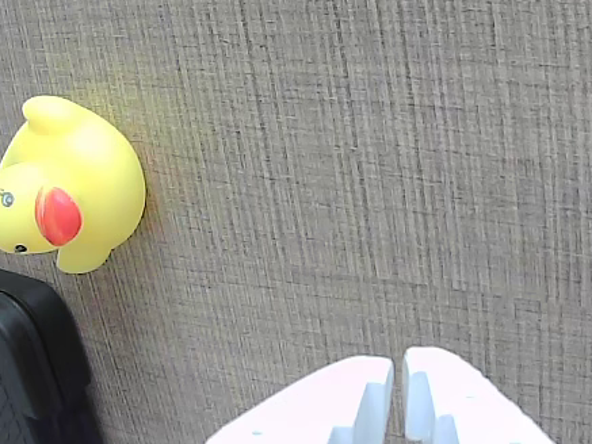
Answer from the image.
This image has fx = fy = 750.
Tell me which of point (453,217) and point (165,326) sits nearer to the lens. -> Point (453,217).
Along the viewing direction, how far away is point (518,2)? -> 9.0 cm.
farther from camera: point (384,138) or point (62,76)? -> Point (62,76).
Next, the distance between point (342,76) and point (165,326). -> 7.0 cm.
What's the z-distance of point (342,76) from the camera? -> 10.6 cm.
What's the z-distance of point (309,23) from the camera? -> 10.5 cm.
